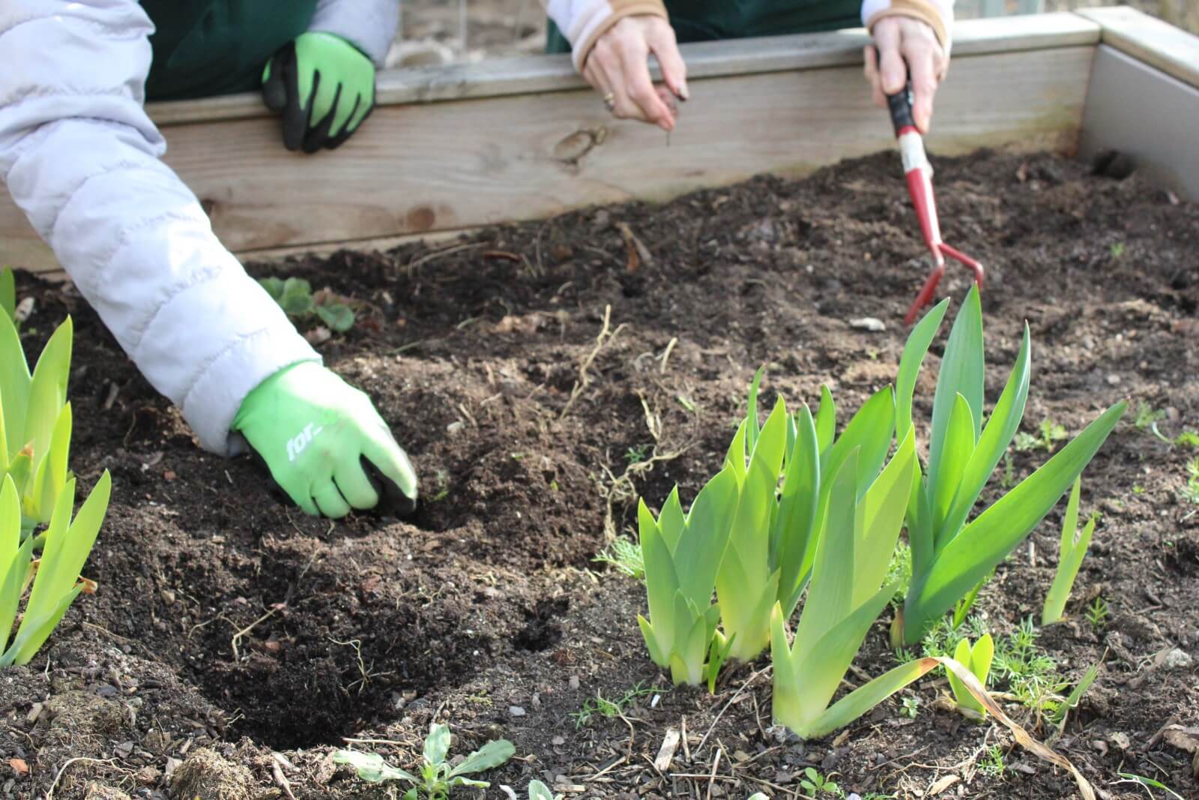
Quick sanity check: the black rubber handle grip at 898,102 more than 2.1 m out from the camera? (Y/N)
N
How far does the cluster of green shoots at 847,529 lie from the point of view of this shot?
About 1.03 m.
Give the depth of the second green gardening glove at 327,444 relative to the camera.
Its depth is about 1.28 m.
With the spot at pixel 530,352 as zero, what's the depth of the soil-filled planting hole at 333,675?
-0.34 m.
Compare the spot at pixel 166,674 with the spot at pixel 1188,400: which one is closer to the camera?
Going with the spot at pixel 166,674.
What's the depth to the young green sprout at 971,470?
1.09 m.
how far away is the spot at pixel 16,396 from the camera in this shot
Depth: 1.21 m.
